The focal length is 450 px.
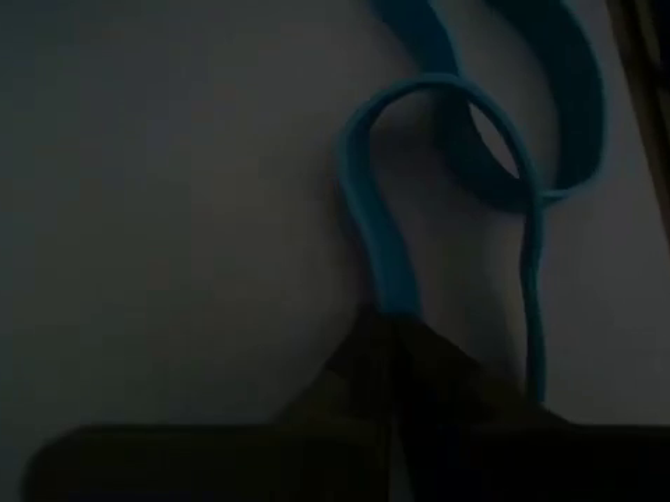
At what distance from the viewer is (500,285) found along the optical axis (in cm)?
11.8

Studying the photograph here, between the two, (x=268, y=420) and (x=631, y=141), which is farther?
(x=631, y=141)

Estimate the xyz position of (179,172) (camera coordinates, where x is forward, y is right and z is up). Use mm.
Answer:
(103, -35, 18)

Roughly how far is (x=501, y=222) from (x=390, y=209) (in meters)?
0.032

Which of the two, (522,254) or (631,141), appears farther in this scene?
(631,141)

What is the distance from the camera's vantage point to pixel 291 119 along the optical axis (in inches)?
4.37

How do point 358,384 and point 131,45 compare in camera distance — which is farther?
point 131,45

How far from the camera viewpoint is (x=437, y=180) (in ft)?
0.386

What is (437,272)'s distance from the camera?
0.376 feet

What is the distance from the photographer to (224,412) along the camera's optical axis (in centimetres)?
9.9

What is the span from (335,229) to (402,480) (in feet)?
0.200

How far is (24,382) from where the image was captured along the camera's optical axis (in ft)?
0.298

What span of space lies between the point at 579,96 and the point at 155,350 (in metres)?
0.127

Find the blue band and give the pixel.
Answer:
(392,296)

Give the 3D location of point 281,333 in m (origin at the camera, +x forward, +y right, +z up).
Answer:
(0.104, -0.012, -0.019)

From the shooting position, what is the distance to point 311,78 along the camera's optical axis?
0.114 m

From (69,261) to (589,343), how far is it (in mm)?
131

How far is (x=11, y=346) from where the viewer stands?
0.299 feet
